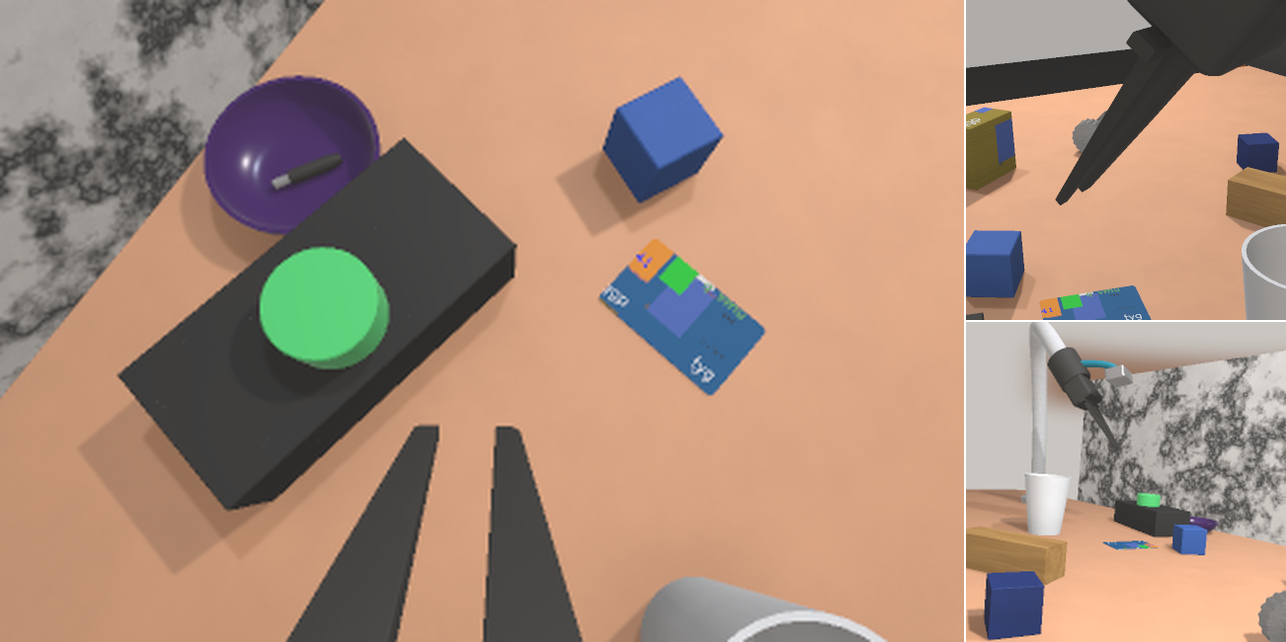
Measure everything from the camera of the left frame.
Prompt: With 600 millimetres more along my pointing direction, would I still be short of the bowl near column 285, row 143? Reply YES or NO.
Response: NO

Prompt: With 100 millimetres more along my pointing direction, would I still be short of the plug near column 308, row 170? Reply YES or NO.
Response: YES

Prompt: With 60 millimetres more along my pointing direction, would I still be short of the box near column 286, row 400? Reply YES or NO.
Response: YES

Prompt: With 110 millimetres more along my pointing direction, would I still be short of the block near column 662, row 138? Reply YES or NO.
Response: YES

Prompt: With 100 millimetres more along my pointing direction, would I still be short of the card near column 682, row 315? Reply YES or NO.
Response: YES

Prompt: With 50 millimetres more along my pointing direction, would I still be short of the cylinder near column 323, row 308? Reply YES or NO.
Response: YES

